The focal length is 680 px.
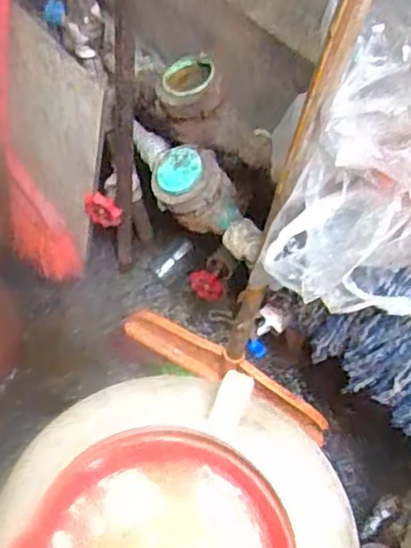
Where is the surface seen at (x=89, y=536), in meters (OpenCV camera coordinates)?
(-0.089, 0.203, 0.508)

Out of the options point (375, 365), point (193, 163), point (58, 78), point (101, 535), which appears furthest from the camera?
point (58, 78)

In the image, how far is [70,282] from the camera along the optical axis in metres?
1.12

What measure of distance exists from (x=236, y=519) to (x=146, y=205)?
2.146ft

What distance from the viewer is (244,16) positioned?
0.74 m

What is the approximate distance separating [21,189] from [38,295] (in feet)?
0.58

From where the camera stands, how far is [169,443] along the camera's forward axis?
0.52m

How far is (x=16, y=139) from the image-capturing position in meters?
1.01

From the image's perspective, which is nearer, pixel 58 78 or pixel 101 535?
pixel 101 535

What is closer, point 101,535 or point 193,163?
point 101,535

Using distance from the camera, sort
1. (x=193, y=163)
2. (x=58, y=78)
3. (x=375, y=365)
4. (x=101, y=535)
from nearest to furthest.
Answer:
(x=101, y=535)
(x=375, y=365)
(x=193, y=163)
(x=58, y=78)

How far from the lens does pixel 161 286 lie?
3.606 feet

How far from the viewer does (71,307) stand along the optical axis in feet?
3.66

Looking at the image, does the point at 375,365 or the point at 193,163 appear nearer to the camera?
the point at 375,365

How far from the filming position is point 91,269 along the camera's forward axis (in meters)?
1.11

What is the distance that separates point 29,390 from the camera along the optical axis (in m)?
1.08

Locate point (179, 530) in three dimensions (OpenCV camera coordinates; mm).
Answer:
(-19, 196, 502)

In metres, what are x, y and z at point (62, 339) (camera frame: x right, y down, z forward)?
(-0.230, 0.107, 1.089)

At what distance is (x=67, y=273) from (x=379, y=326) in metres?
0.60

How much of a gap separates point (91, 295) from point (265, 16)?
1.822 ft

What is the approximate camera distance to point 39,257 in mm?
1097

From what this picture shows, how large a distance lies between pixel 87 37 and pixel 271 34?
213mm

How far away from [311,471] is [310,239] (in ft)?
0.73
